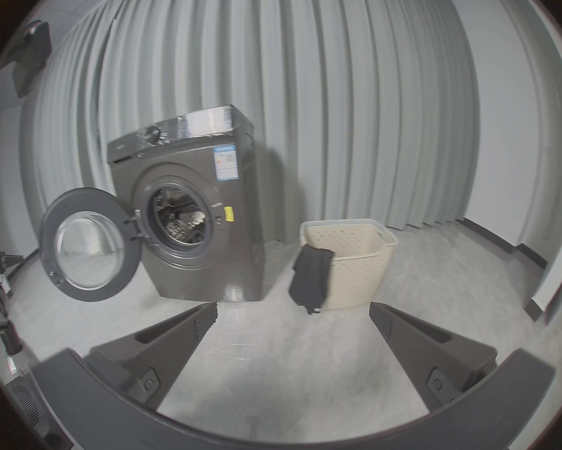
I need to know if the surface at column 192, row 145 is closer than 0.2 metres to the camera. nope
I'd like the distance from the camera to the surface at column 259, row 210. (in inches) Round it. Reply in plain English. From where the picture was taken, the surface at column 259, row 210 is about 36 inches away.
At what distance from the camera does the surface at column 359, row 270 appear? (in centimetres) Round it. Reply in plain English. From where the picture was taken, the surface at column 359, row 270 is about 59 centimetres away.
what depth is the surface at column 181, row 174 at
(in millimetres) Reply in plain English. In this image, the depth of the surface at column 181, row 174 is roughly 514 millimetres.
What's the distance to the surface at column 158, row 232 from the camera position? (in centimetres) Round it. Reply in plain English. The camera is separated from the surface at column 158, row 232 by 65 centimetres.
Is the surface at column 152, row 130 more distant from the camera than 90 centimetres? nope
